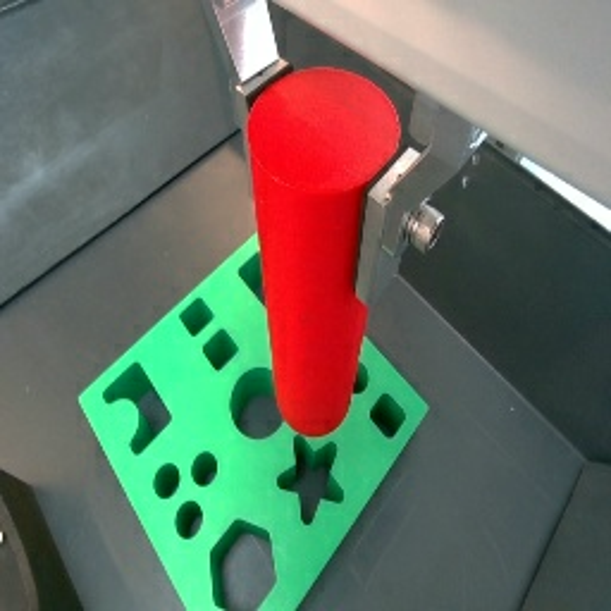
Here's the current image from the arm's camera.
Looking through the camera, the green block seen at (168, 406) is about 34.1cm away.
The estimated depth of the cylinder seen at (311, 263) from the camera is 12.9cm.
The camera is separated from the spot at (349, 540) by 34.4cm.
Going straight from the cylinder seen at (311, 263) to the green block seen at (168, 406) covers 25.8cm.
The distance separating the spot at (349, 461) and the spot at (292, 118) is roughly 25.4cm.
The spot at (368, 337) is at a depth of 43.2cm.
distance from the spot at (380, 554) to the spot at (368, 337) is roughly 17.1cm
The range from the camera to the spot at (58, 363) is 40.9cm.
